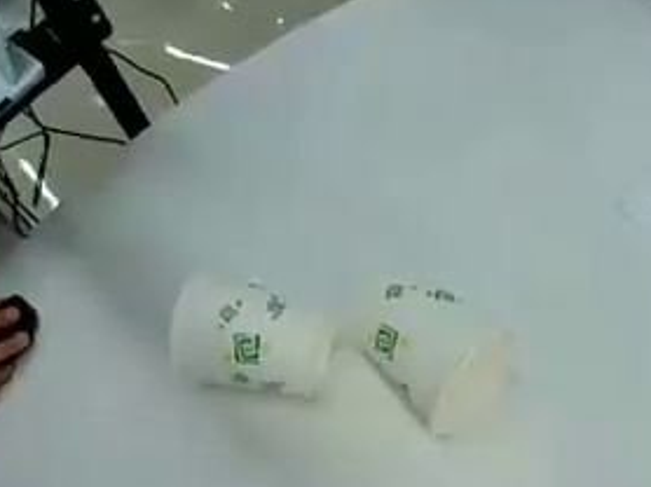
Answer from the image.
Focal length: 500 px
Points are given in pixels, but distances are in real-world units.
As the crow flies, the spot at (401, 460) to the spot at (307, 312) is 4 inches.
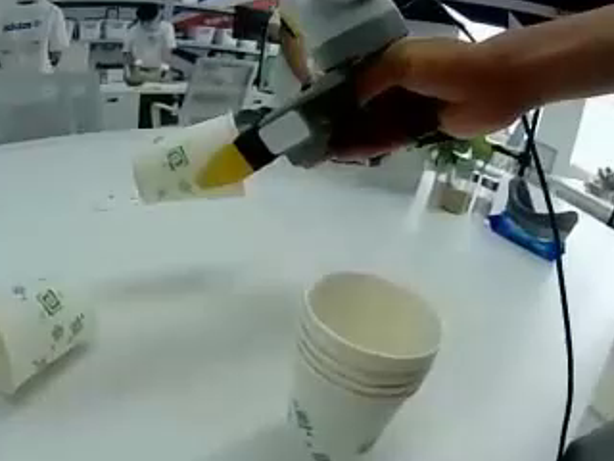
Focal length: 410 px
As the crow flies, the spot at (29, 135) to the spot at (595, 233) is 71 inches.
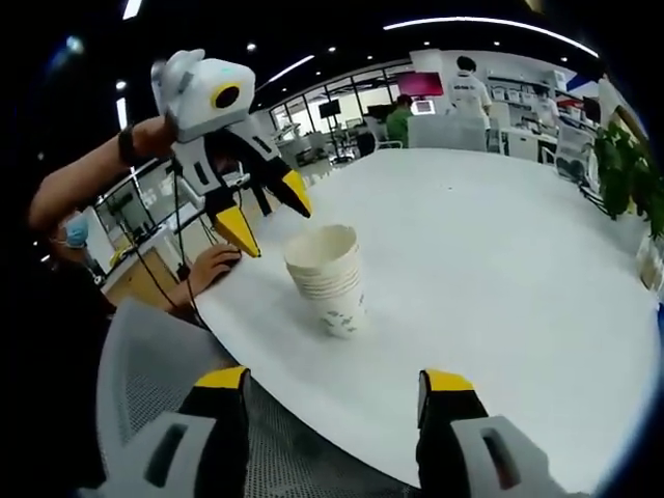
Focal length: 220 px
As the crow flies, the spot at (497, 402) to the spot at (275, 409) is 9 inches.
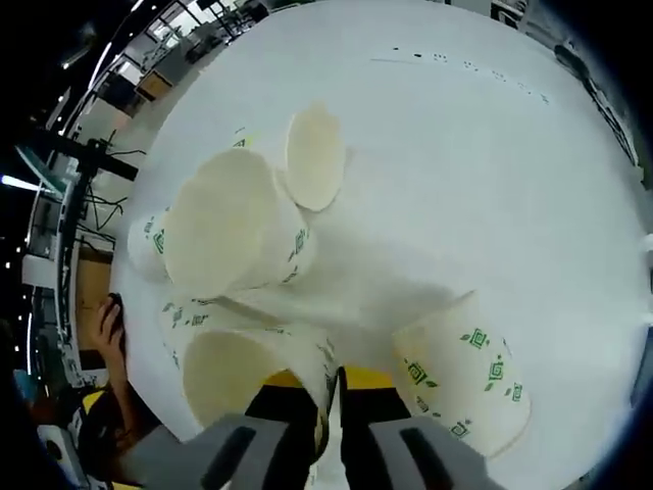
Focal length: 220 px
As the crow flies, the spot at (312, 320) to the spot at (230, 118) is 11 inches.
